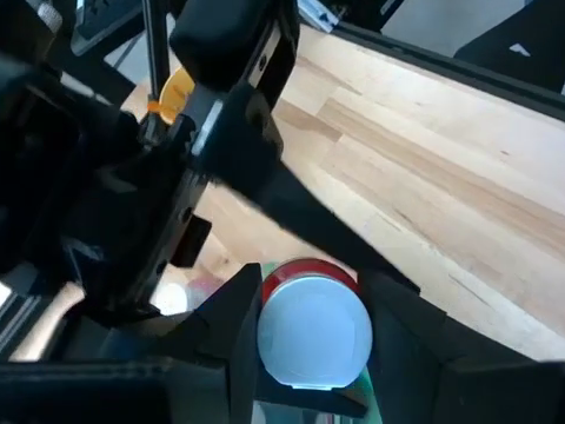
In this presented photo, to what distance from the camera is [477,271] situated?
0.300 metres

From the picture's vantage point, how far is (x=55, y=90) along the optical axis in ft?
0.310

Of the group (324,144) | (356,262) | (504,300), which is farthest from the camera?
(324,144)

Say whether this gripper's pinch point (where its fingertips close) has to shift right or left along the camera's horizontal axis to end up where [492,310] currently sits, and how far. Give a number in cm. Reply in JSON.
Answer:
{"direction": "right", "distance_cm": 14.9}

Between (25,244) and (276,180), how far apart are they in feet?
0.246

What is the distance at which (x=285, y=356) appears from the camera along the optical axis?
8.9 cm

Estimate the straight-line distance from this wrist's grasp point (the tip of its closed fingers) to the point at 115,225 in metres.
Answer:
0.061

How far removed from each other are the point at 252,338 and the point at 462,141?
0.319 meters

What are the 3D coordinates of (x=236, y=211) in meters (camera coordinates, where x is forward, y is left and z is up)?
(0.440, 0.054, 0.001)

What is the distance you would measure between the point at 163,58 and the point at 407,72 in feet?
0.940

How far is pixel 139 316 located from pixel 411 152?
30.2 centimetres

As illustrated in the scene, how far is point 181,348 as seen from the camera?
0.201 feet

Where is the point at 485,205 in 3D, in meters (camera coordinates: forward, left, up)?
(0.314, -0.165, 0.005)

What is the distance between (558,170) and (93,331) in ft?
1.095

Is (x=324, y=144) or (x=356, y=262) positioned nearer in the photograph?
(x=356, y=262)

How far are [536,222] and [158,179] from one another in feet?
0.947

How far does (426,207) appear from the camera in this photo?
336 mm

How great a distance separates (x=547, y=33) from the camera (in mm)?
578

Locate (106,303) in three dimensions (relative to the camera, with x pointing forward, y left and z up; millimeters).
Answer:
(123, 58, -30)

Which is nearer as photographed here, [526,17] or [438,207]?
[438,207]

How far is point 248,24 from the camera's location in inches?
4.46

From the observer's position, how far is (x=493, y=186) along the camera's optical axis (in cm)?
31.6

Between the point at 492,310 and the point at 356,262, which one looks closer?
the point at 356,262

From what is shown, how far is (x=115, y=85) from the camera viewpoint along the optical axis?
78.2 centimetres

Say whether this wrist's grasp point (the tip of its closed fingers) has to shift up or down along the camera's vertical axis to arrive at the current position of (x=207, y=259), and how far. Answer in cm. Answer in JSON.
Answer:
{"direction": "down", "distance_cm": 3.5}

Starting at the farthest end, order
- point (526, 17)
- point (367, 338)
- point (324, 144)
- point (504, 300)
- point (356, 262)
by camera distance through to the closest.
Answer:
point (526, 17) → point (324, 144) → point (504, 300) → point (356, 262) → point (367, 338)

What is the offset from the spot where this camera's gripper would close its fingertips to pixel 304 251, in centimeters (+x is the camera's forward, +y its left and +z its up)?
(26.9, -1.4, -1.9)
